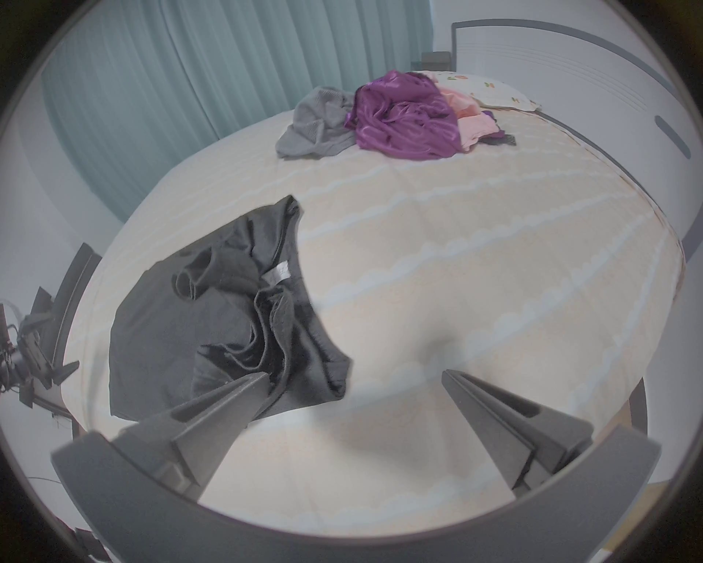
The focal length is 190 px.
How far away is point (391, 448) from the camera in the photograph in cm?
8.7

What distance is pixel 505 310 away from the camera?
115 millimetres

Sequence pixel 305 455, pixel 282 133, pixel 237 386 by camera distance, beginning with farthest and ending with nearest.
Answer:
1. pixel 282 133
2. pixel 305 455
3. pixel 237 386

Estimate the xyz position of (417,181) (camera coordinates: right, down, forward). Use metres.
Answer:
(0.082, -0.123, 0.208)

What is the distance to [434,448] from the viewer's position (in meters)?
0.08

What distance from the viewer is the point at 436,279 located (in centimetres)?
13.9

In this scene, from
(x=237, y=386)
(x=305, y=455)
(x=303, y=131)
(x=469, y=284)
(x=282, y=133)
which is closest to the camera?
(x=237, y=386)

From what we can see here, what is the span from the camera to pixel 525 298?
116 millimetres

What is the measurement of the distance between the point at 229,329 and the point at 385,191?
0.21m

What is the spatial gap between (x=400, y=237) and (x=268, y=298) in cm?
12.3

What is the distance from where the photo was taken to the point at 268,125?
2.152 ft

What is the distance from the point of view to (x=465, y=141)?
0.738 feet

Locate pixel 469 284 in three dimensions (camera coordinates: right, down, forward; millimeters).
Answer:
(91, 1, 132)

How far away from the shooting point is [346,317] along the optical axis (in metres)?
0.14

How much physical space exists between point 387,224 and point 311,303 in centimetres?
10.3

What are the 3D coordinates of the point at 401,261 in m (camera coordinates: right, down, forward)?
(0.041, -0.018, 0.153)

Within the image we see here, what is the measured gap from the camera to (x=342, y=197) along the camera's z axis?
0.21 m

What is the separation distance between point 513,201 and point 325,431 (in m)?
0.29

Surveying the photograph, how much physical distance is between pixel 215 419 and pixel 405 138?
32.7cm

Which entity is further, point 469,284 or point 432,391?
point 469,284

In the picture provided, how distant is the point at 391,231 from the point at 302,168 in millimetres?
209

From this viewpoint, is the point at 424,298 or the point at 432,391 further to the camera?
the point at 424,298

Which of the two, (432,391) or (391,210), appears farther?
(391,210)
